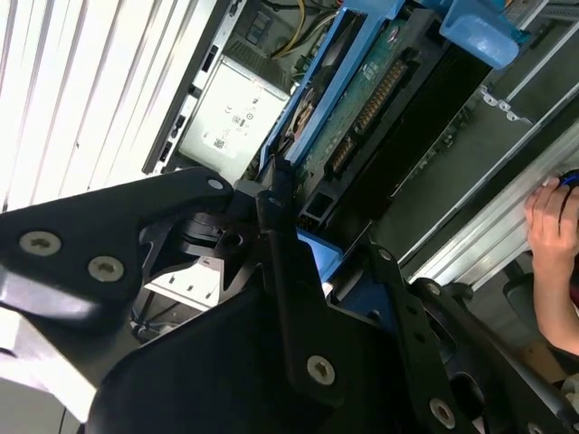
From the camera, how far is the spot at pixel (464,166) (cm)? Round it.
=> The spot at pixel (464,166) sits about 46 cm away.
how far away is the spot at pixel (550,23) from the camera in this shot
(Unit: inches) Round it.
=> The depth is 17 in.
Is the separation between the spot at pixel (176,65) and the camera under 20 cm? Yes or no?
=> no
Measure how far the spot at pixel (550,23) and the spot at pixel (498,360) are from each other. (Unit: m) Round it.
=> It's about 0.52 m.
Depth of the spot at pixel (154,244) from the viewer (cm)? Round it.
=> It's roughly 9 cm from the lens.
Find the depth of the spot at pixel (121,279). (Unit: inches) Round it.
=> The depth is 3 in.
